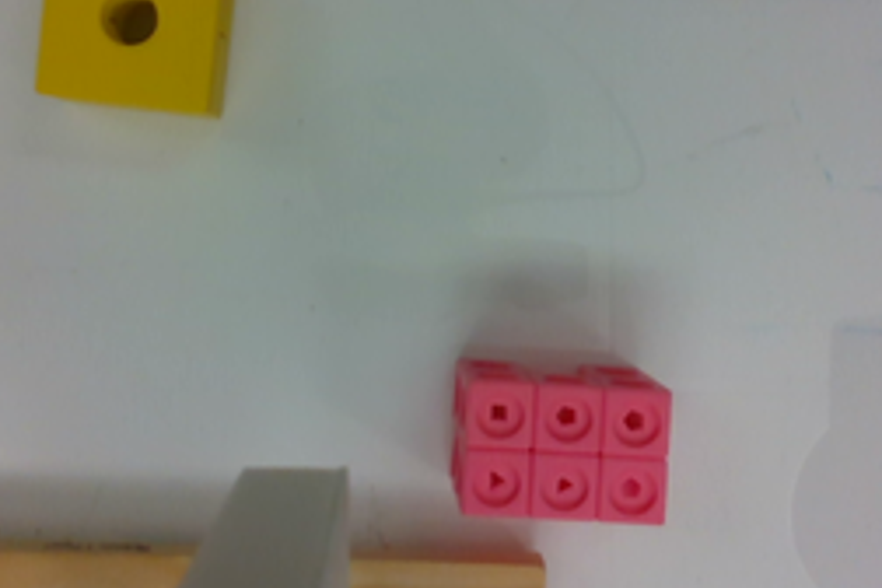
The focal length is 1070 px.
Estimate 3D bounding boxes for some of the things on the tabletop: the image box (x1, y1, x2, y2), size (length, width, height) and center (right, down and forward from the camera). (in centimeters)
1. pink block: [455, 360, 536, 452], [2.2, 2.1, 3.9], [1.4, 3.1, 33.1] cm
2. pink block: [536, 371, 606, 455], [2.1, 2.1, 3.9], [3.6, 3.3, 33.2] cm
3. pink block: [581, 368, 672, 458], [2.3, 1.9, 3.9], [5.4, 3.4, 33.3] cm

